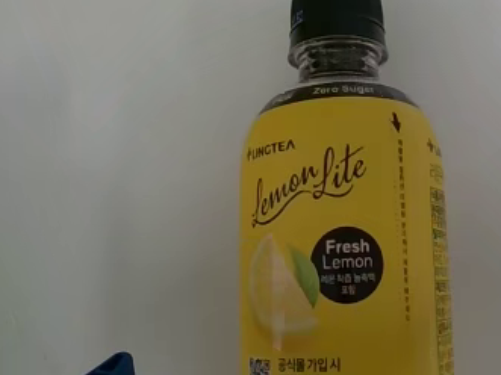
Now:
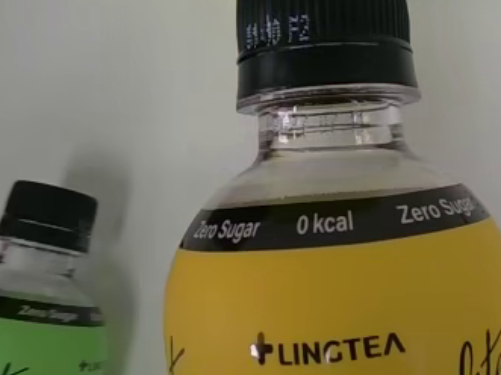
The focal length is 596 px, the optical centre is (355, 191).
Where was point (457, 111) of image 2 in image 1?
out of view
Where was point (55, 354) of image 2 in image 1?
out of view
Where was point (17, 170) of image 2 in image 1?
out of view
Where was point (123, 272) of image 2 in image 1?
out of view
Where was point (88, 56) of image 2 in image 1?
out of view
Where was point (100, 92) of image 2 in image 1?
out of view
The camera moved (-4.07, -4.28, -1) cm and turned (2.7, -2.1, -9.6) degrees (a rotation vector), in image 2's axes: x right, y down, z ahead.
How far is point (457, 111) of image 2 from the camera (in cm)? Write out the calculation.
In image 1: out of view, so can't triangulate
Depth by eye ≈ 24.8 cm
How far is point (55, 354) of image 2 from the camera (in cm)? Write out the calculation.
In image 1: out of view, so can't triangulate
Depth by eye ≈ 18.9 cm
